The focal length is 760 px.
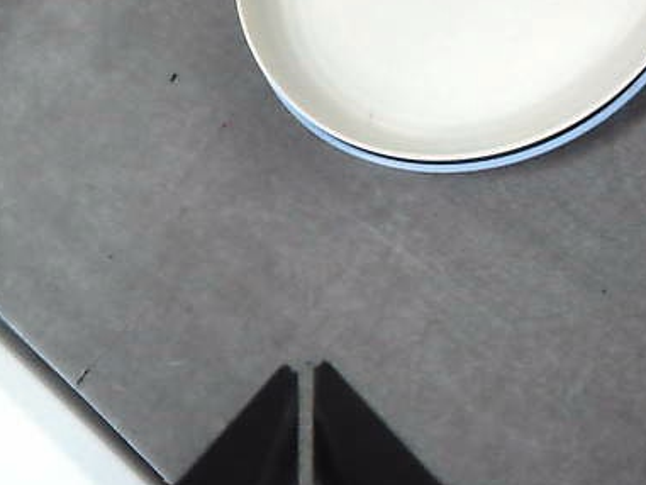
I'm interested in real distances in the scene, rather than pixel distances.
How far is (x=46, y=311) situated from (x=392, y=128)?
0.195 metres

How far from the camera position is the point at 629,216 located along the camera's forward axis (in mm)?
315

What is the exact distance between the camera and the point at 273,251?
1.172 feet

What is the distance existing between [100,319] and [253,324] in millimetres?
80

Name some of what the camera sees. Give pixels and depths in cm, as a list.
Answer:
- blue plate (529,153): 31.1 cm

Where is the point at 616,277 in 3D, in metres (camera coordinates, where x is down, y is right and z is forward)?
(0.014, 0.117, 0.311)

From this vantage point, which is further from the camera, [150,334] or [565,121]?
[150,334]

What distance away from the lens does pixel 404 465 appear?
9.1 cm

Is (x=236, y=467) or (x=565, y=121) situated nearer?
(x=236, y=467)

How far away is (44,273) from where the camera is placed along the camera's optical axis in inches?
15.33

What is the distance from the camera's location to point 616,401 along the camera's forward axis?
0.988 feet

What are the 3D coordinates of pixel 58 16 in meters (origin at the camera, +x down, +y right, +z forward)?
(-0.129, -0.150, 0.426)

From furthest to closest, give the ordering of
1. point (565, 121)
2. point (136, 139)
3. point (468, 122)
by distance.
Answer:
point (136, 139) > point (468, 122) > point (565, 121)

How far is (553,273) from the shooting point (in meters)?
0.319

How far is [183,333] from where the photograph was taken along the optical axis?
360 mm

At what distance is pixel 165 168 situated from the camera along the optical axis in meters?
0.384

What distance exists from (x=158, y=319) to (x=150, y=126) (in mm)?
102

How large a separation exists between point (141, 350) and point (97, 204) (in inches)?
3.19
